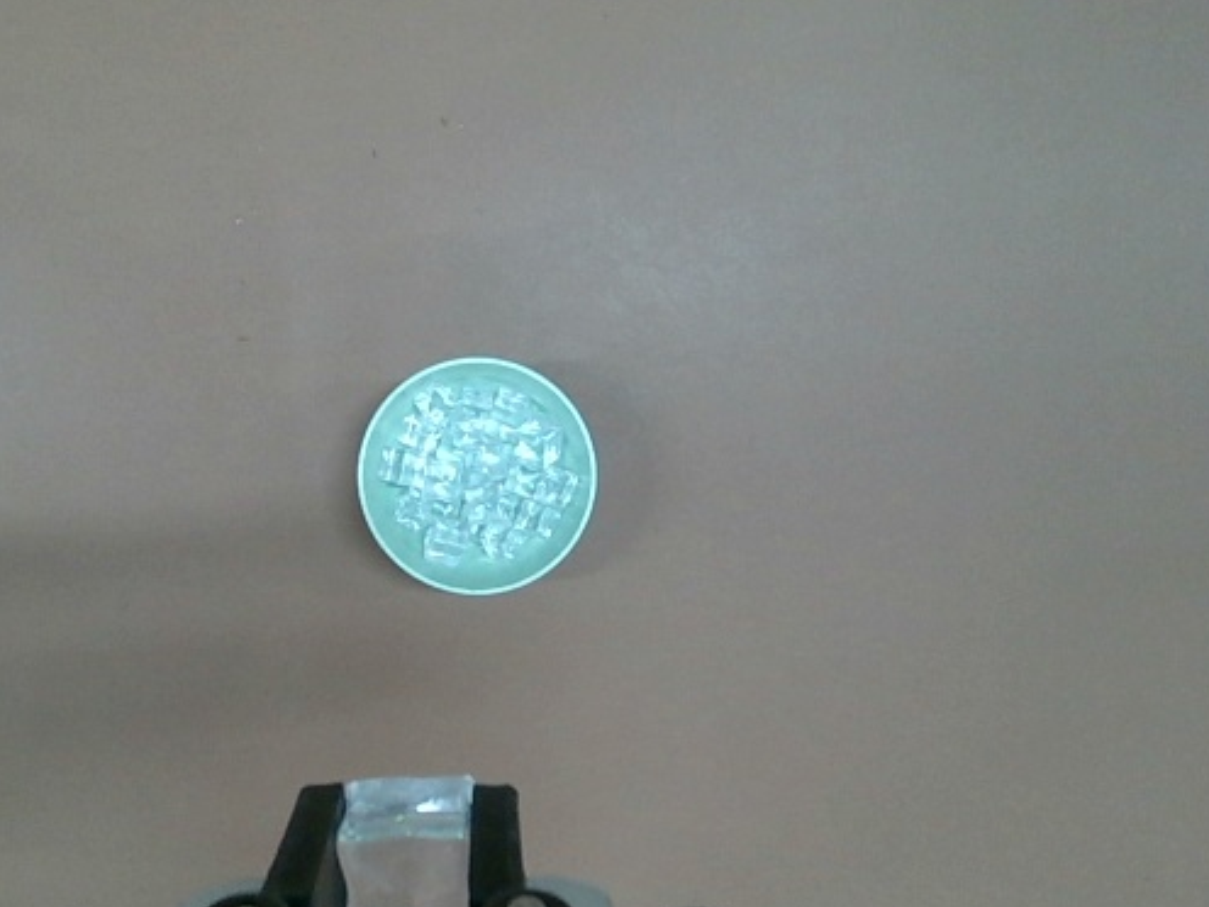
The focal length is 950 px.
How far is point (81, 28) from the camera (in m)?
0.55
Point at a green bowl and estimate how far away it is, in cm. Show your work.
Location: (476, 576)
Edges: (357, 476), (595, 476)
Apparent size = 595 - 357 = 238 px
Actual size: about 13.6 cm
Distance from the camera = focal length * actual size / apparent size = 950 * 13.6 / 238 = 54.3 cm
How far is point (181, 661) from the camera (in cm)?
60.3
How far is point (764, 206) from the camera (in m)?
0.56
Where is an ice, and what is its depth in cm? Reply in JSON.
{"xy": [405, 825], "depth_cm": 14.8}
